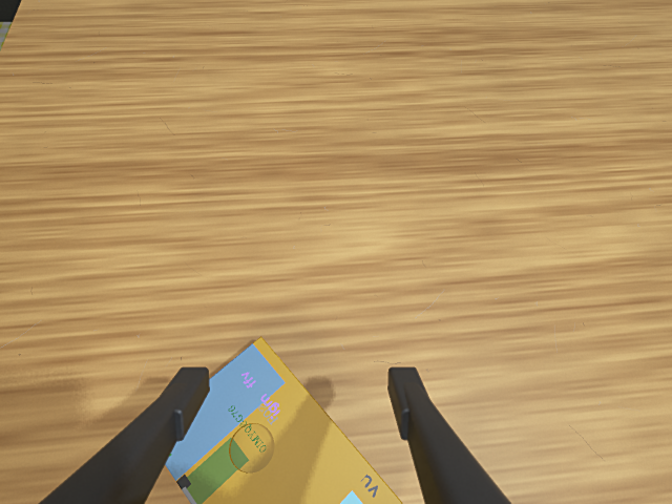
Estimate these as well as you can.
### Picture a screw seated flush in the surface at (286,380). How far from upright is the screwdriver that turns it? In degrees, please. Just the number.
0

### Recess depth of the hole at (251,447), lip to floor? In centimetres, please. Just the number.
0.3

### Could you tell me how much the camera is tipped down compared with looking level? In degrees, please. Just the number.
63

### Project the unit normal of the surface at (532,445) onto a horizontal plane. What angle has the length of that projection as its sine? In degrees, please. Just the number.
0

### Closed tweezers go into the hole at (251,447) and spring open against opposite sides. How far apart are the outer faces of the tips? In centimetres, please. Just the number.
2.0

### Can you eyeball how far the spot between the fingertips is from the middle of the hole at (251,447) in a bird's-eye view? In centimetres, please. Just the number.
3.0

